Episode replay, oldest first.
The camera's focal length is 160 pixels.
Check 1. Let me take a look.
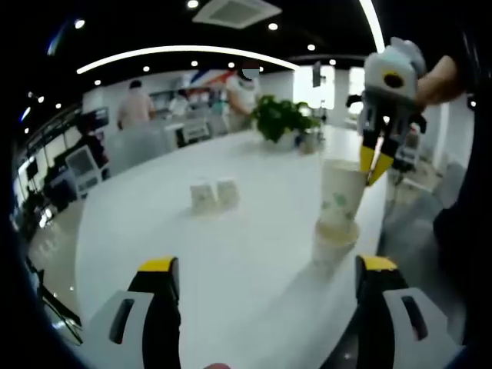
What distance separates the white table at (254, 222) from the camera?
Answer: 39 centimeters
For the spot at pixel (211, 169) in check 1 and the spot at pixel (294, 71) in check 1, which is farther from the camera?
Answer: the spot at pixel (294, 71) in check 1
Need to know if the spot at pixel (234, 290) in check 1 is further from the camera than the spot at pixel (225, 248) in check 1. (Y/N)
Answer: N
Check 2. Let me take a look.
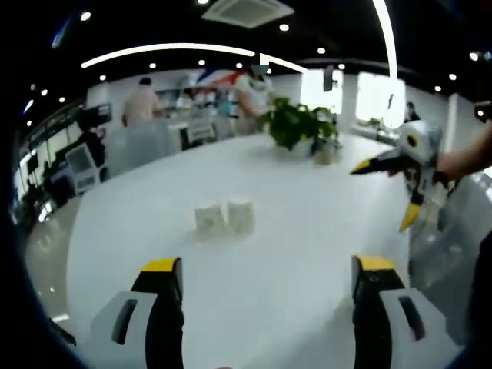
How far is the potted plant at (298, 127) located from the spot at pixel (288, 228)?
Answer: 47 centimeters
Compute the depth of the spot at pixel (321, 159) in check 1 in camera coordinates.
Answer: 76 centimeters
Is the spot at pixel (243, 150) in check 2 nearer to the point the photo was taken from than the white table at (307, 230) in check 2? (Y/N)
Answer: N
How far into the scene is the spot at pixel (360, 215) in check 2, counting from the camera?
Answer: 41 centimeters
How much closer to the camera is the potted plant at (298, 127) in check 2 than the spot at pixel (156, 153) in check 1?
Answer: 27 centimeters
